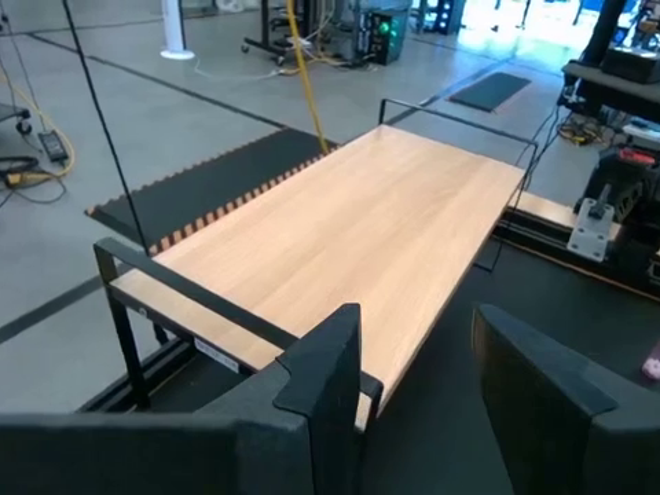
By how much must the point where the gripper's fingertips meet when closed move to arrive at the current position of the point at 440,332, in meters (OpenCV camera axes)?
(0.105, 0.076, 0.386)

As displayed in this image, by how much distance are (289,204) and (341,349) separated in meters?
0.333

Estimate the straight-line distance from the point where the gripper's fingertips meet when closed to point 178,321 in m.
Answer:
0.213

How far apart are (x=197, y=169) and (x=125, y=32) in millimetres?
3084

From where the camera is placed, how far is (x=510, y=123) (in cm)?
345.4

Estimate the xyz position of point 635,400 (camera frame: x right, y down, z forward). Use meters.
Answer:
(0.042, 0.021, 0.057)

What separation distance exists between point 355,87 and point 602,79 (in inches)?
125.21

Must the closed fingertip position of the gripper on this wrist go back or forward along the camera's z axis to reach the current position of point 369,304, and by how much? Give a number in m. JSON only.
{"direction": "forward", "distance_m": 0.199}

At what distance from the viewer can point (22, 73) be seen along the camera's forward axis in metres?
3.463

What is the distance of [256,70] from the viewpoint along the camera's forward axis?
408.2 cm

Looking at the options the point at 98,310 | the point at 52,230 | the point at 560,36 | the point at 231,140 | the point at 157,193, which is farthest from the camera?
the point at 560,36

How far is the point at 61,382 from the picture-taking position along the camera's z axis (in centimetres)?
142.2

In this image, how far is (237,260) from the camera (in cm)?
33.6

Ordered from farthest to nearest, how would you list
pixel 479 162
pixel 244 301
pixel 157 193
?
pixel 157 193
pixel 479 162
pixel 244 301

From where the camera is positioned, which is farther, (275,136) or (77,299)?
(275,136)

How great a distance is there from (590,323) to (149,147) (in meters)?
2.722

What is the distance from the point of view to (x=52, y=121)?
2.939 m

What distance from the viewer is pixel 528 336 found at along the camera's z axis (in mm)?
82

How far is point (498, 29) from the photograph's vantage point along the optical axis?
5245 millimetres

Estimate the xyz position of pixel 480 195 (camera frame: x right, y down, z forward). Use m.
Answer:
(0.156, -0.053, 0.448)

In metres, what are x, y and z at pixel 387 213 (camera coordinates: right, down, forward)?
(0.053, -0.031, 0.405)

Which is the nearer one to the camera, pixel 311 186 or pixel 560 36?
pixel 311 186

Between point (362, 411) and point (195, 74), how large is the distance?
4105mm

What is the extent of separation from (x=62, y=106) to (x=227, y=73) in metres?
1.354

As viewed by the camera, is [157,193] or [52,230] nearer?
[52,230]

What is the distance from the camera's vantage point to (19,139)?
105.10 inches

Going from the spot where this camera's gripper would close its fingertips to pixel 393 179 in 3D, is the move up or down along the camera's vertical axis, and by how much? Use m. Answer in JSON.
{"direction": "up", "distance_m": 0.091}
